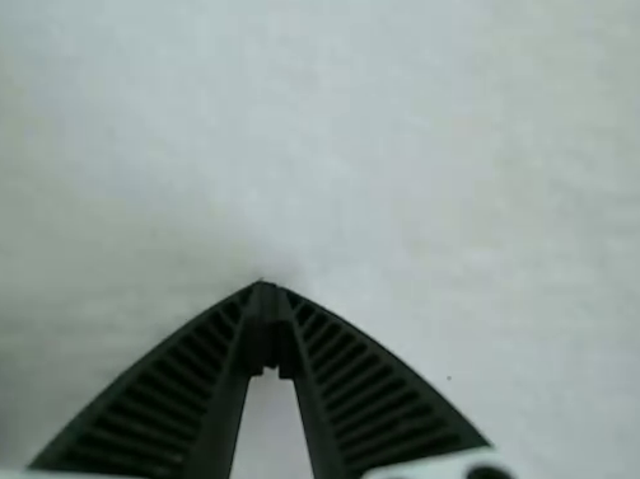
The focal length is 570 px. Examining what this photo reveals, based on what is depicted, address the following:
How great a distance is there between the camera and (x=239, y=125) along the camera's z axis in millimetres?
132

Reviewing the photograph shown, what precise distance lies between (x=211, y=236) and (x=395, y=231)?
44mm

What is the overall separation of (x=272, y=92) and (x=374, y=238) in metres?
0.042

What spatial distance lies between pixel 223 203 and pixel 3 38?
61mm

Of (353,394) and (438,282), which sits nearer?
(353,394)

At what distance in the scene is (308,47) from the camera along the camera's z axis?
0.129m

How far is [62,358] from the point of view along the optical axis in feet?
0.470

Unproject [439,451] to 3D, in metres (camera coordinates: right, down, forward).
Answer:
(0.016, 0.029, 0.080)

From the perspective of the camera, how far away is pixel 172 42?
0.128 meters

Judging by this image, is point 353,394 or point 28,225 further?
point 28,225

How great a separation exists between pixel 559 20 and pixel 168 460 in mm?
120

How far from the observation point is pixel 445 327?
14.5cm

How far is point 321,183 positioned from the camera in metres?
0.136

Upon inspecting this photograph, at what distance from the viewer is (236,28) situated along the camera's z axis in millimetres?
127

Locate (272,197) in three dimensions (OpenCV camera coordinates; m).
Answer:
(-0.011, -0.010, 0.136)

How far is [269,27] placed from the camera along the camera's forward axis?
0.418 feet

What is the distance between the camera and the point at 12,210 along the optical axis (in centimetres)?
13.5

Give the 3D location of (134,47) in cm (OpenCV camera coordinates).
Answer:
(-4.2, -4.3, 12.7)

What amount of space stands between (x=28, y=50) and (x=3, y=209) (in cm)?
3.7

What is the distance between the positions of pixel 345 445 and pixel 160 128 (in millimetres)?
84
